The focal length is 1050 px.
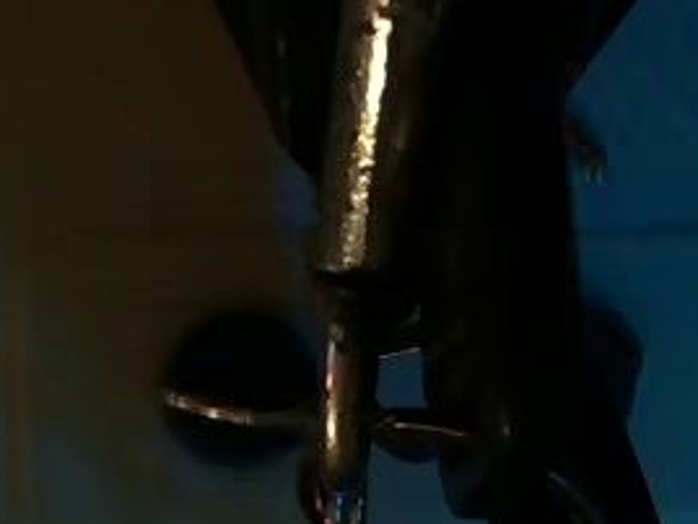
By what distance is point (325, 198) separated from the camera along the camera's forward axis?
0.237 feet

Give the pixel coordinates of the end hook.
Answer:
[227,405]

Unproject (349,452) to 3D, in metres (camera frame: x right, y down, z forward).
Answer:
(0.000, 0.015, 0.085)

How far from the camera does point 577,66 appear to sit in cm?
7.6

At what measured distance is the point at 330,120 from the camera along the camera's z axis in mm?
71

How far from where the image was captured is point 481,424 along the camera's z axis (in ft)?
0.240

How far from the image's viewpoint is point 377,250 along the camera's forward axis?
0.072 m

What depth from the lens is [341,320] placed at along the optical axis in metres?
0.077

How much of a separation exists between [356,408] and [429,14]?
31mm

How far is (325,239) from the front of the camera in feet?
0.238

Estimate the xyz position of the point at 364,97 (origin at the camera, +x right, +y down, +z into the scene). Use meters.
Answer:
(0.001, -0.011, 0.068)

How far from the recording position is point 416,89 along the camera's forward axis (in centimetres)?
6.8
